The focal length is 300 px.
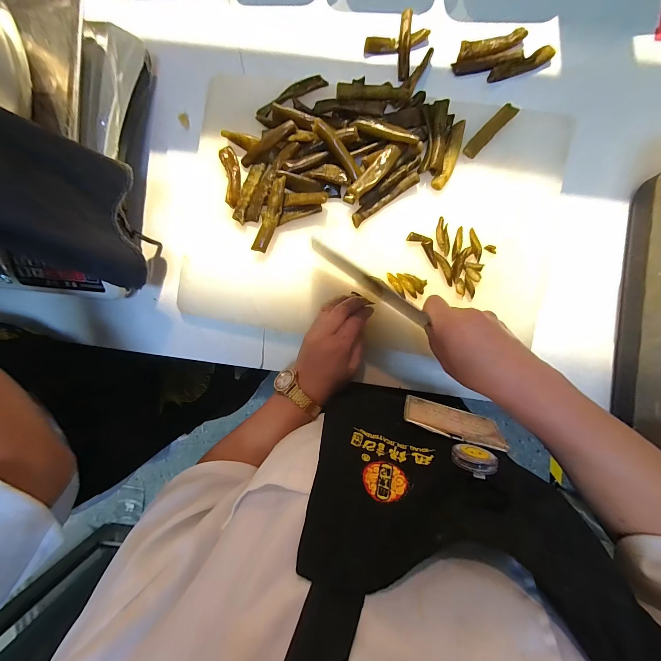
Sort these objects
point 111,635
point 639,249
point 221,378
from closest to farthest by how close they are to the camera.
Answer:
point 111,635
point 639,249
point 221,378

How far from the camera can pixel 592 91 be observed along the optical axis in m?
0.39

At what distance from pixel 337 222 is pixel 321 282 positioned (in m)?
0.08

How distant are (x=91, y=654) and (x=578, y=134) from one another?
0.66 m

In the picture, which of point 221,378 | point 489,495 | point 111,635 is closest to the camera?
point 111,635

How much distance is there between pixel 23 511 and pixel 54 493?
0.150 ft

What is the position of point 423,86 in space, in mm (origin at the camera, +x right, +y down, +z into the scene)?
(125, -326, 400)

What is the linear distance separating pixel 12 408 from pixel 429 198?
1.517 ft

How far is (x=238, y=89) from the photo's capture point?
1.357 ft

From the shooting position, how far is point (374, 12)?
1.337 ft

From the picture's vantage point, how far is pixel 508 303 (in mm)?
388

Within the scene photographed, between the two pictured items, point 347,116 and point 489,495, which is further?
point 347,116

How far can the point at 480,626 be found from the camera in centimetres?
14.5

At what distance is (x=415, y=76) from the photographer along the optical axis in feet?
1.26

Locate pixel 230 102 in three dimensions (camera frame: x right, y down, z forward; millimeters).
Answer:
(-139, -315, 413)

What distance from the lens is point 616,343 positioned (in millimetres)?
389

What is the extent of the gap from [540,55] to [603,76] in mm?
87

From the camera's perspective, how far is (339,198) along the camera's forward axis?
383mm

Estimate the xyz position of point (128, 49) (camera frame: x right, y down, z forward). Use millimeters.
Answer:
(-248, -345, 367)

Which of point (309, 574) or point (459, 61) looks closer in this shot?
point (309, 574)

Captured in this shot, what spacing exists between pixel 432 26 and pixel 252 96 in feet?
0.84

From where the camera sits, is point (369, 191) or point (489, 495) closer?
point (489, 495)

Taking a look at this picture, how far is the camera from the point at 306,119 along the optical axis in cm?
36.3
